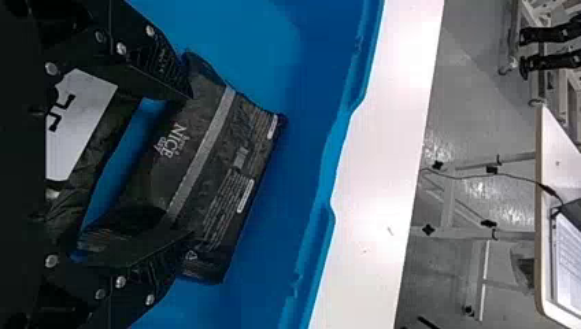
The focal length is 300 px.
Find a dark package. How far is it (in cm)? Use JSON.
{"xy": [202, 163], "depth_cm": 19.1}
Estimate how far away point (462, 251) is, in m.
1.83
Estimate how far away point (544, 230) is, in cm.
75.1
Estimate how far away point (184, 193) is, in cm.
18.2
